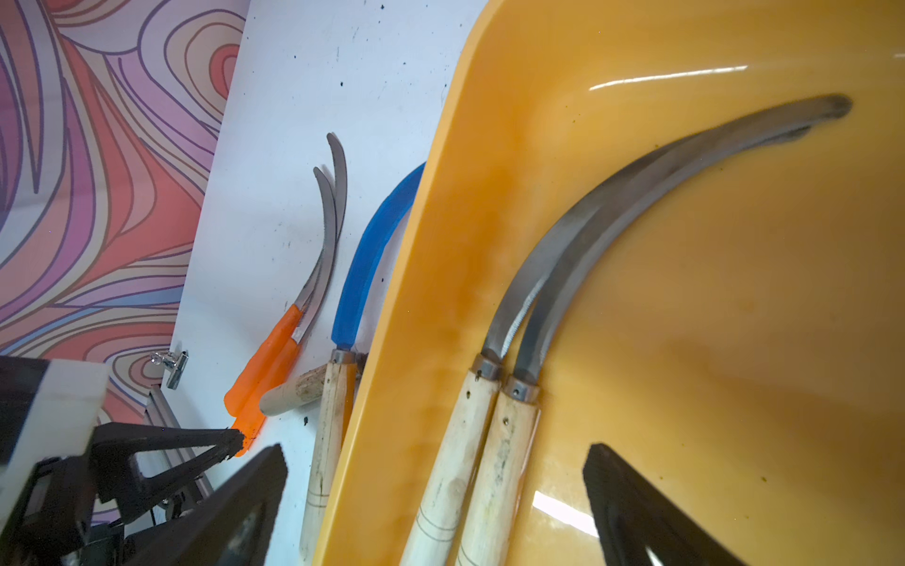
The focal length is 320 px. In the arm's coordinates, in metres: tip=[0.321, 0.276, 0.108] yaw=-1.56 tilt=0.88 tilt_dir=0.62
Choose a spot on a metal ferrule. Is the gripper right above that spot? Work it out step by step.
Metal ferrule: at (523, 392)
Going straight down, the gripper lands at: (522, 426)
Error right in the image ≈ 0.001 m
Error up in the image ≈ 0.014 m
Image right, in the arm's axes = (cos(yaw), sin(yaw)) = (cos(-1.56), sin(-1.56)) = (0.011, -1.000)
Image up, in the arm's axes = (-sin(yaw), cos(yaw)) = (1.000, 0.011)
Move = error right × image right + error up × image up = 0.001 × (0.011, -1.000) + 0.014 × (1.000, 0.011) = (0.014, -0.001) m
Goal = tip + move = (0.321, 0.276) + (0.014, -0.001) = (0.335, 0.275) m
Distance to move = √(0.014² + (-0.001)²) = 0.014 m
Lined up (within 0.02 m)? 0.014 < 0.02, so yes
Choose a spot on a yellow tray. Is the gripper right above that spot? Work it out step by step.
Yellow tray: at (727, 358)
Going straight down, the gripper lands at: (522, 426)
Error right in the image ≈ 0.079 m
Error up in the image ≈ 0.029 m
Image right, in the arm's axes = (cos(yaw), sin(yaw)) = (cos(-1.56), sin(-1.56)) = (0.011, -1.000)
Image up, in the arm's axes = (-sin(yaw), cos(yaw)) = (1.000, 0.011)
Move = error right × image right + error up × image up = 0.079 × (0.011, -1.000) + 0.029 × (1.000, 0.011) = (0.030, -0.079) m
Goal = tip + move = (0.321, 0.276) + (0.030, -0.079) = (0.351, 0.197) m
Distance to move = √(0.030² + (-0.079)²) = 0.085 m
Lined up (within 0.02 m)? 0.085 ≥ 0.02, so no
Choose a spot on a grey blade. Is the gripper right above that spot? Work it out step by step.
Grey blade: at (784, 122)
Going straight down, the gripper lands at: (522, 426)
Error right in the image ≈ 0.106 m
Error up in the image ≈ 0.111 m
Image right, in the arm's axes = (cos(yaw), sin(yaw)) = (cos(-1.56), sin(-1.56)) = (0.011, -1.000)
Image up, in the arm's axes = (-sin(yaw), cos(yaw)) = (1.000, 0.011)
Move = error right × image right + error up × image up = 0.106 × (0.011, -1.000) + 0.111 × (1.000, 0.011) = (0.112, -0.105) m
Goal = tip + move = (0.321, 0.276) + (0.112, -0.105) = (0.433, 0.171) m
Distance to move = √(0.112² + (-0.105)²) = 0.154 m
Lined up (within 0.02 m)? 0.154 ≥ 0.02, so no
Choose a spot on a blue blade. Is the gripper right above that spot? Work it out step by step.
Blue blade: at (397, 203)
Going straight down, the gripper lands at: (522, 426)
Error right in the image ≈ -0.094 m
Error up in the image ≈ 0.135 m
Image right, in the arm's axes = (cos(yaw), sin(yaw)) = (cos(-1.56), sin(-1.56)) = (0.011, -1.000)
Image up, in the arm's axes = (-sin(yaw), cos(yaw)) = (1.000, 0.011)
Move = error right × image right + error up × image up = -0.094 × (0.011, -1.000) + 0.135 × (1.000, 0.011) = (0.134, 0.095) m
Goal = tip + move = (0.321, 0.276) + (0.134, 0.095) = (0.455, 0.371) m
Distance to move = √(0.134² + 0.095²) = 0.164 m
Lined up (within 0.02 m)? 0.164 ≥ 0.02, so no
